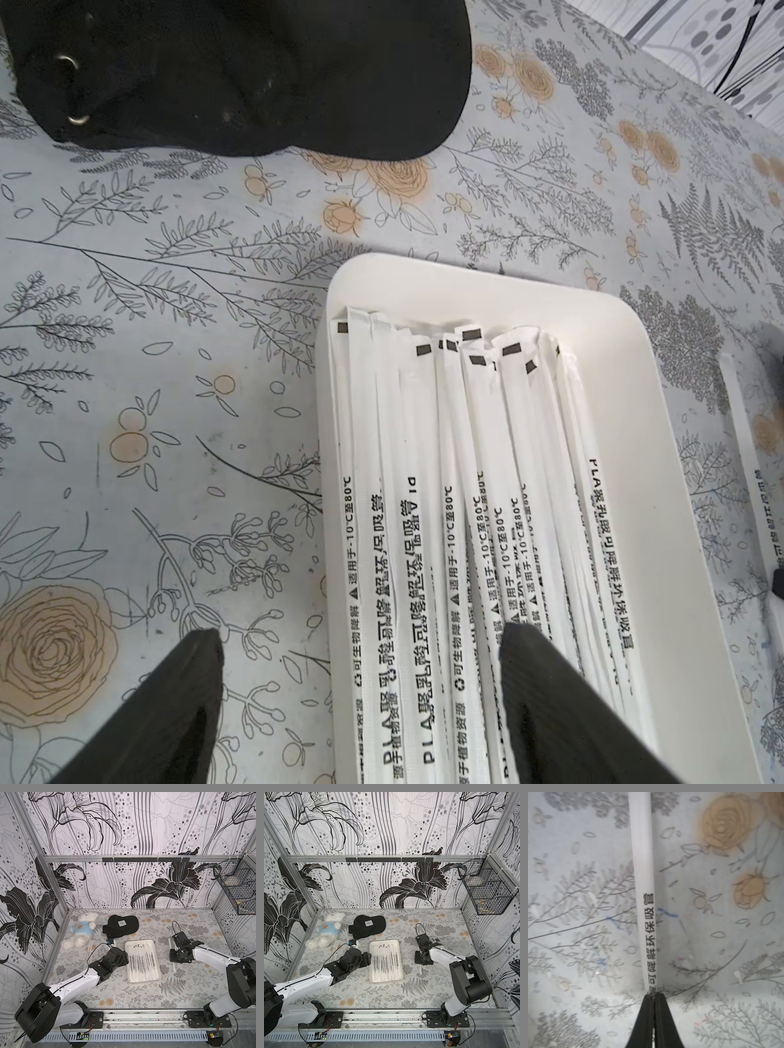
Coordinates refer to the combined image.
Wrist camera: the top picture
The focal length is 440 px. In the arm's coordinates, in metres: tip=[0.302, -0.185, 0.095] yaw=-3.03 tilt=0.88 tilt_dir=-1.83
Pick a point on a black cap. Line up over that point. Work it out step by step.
Black cap: at (235, 75)
Where the gripper would land: (267, 606)
Offset right in the picture ≈ -0.034 m
Offset up in the picture ≈ 0.199 m
Picture right, in the arm's axes = (cos(yaw), sin(yaw)) = (cos(-3.03), sin(-3.03)) = (-0.994, -0.111)
Picture up, in the arm's axes = (-sin(yaw), cos(yaw)) = (0.111, -0.994)
Move = offset right × picture right + offset up × picture up = -0.034 × (-0.994, -0.111) + 0.199 × (0.111, -0.994) = (0.056, -0.194) m
Target = tip + move = (0.302, -0.185) + (0.056, -0.194) = (0.358, -0.379) m
Distance to move = √(0.056² + (-0.194)²) = 0.202 m
Lined up already (within 0.02 m)? 0.202 ≥ 0.02, so no
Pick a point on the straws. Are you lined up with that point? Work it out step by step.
Straws: at (405, 474)
Where the gripper would land: (267, 606)
Offset right in the picture ≈ 0.057 m
Offset up in the picture ≈ 0.048 m
Picture right, in the arm's axes = (cos(yaw), sin(yaw)) = (cos(-3.03), sin(-3.03)) = (-0.994, -0.111)
Picture up, in the arm's axes = (-sin(yaw), cos(yaw)) = (0.111, -0.994)
Move = offset right × picture right + offset up × picture up = 0.057 × (-0.994, -0.111) + 0.048 × (0.111, -0.994) = (-0.051, -0.054) m
Target = tip + move = (0.302, -0.185) + (-0.051, -0.054) = (0.251, -0.239) m
Distance to move = √((-0.051)² + (-0.054)²) = 0.074 m
Lined up (within 0.02 m)? 0.074 ≥ 0.02, so no
